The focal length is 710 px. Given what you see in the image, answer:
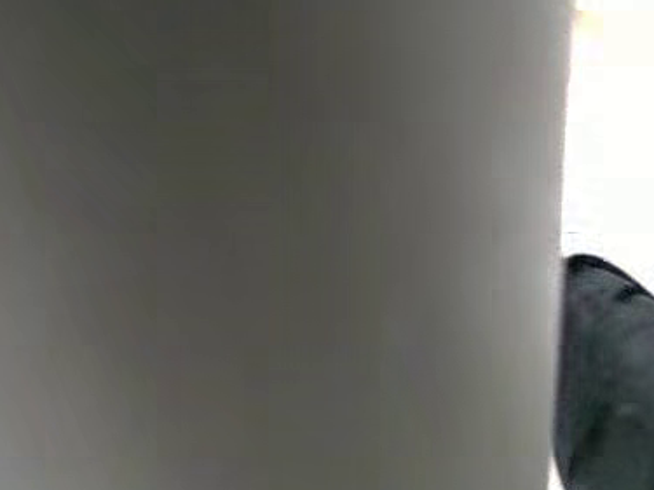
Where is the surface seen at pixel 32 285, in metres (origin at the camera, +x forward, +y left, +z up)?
(0.042, 0.018, -0.002)

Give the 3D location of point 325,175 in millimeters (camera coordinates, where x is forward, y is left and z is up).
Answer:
(39, 0, 4)

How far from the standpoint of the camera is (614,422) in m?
0.067

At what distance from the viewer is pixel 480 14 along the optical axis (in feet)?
0.128

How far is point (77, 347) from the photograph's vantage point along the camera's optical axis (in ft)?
0.144

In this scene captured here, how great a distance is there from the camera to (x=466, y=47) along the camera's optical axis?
0.039 metres

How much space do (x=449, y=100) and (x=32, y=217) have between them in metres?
0.024

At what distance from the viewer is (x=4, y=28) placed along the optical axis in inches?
1.36

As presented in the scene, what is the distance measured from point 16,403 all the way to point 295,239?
0.023 metres

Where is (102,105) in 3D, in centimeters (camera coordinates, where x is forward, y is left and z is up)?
(3.6, 1.2, 0.7)

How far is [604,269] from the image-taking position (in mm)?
84

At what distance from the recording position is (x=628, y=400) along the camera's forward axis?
0.066 meters

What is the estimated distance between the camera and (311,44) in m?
0.036

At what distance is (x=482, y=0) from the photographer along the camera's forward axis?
0.039 meters
